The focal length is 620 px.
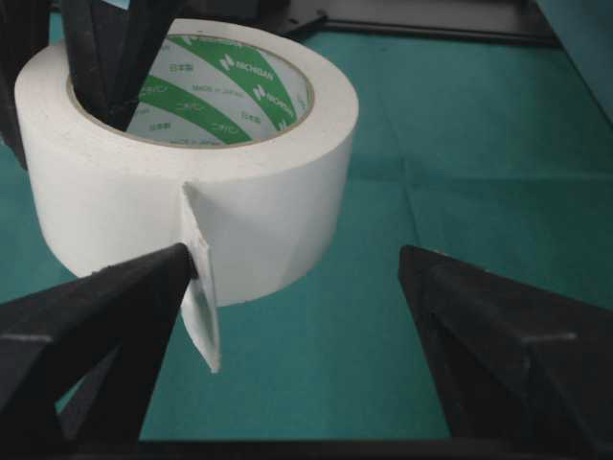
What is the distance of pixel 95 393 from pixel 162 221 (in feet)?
0.114

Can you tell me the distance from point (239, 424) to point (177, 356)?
0.056 m

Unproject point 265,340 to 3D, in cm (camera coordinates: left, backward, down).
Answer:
(2.2, -37.2, 6.0)

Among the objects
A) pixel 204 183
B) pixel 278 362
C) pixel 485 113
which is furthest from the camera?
pixel 485 113

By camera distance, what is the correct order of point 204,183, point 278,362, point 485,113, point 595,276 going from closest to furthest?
point 204,183, point 278,362, point 595,276, point 485,113

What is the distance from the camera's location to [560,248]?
18.00 inches

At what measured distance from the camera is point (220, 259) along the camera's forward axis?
13.2 centimetres

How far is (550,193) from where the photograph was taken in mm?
506

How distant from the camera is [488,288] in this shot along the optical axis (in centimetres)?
10.3

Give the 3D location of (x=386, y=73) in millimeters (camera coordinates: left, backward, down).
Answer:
(-84, -622, -166)

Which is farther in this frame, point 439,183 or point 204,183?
point 439,183

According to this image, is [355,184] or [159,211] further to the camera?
[355,184]

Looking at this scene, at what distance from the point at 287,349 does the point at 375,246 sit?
11.1cm

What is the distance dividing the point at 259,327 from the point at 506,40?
1.620 feet

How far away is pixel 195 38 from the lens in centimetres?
16.6

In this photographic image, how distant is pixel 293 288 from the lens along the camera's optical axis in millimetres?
403

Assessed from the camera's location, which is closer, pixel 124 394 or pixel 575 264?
pixel 124 394

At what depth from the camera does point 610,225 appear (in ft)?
1.583

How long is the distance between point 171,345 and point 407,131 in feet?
0.973

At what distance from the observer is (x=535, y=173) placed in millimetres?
523

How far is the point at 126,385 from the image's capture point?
12.2 cm

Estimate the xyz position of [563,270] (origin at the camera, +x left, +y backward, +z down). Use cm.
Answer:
(-18.5, -44.0, 2.2)

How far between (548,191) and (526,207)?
1.30 inches
